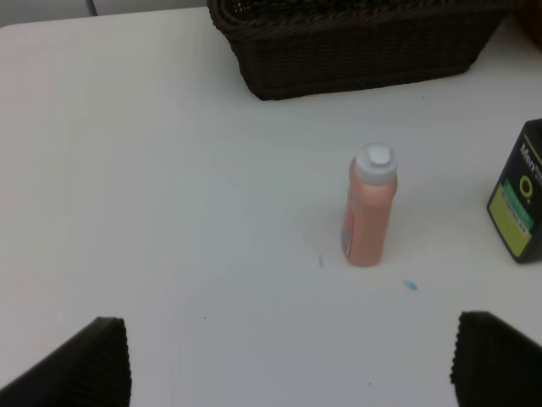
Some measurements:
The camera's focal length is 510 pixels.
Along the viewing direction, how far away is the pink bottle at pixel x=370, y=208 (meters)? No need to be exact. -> approx. 0.36 m
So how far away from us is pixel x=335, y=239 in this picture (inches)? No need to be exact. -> approx. 17 in
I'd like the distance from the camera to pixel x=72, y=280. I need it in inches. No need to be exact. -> approx. 17 in
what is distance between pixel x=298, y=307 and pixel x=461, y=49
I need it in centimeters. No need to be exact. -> approx. 33 cm
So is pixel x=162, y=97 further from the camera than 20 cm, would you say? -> yes
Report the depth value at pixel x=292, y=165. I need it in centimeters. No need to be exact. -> approx. 50 cm
